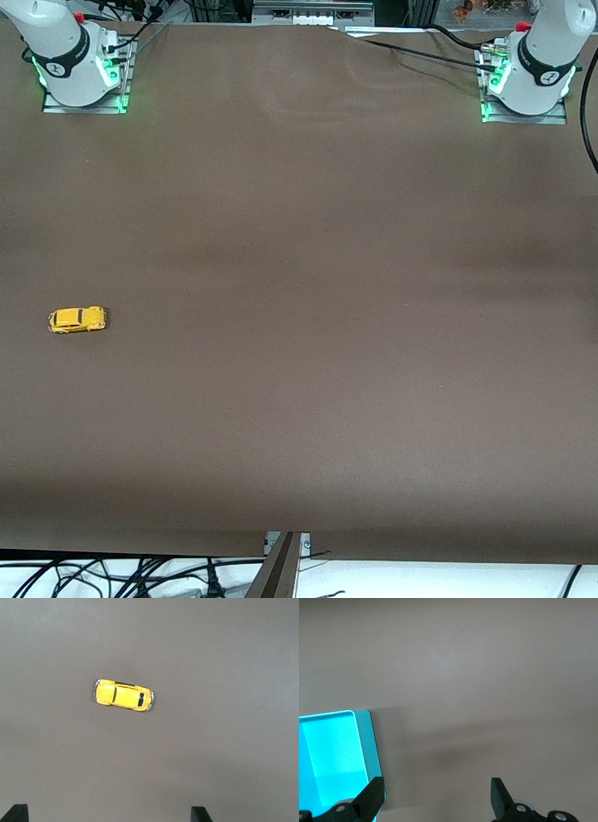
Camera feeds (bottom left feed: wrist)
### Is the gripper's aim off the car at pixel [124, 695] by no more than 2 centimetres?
no

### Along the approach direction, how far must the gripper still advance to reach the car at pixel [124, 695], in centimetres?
34.5 centimetres

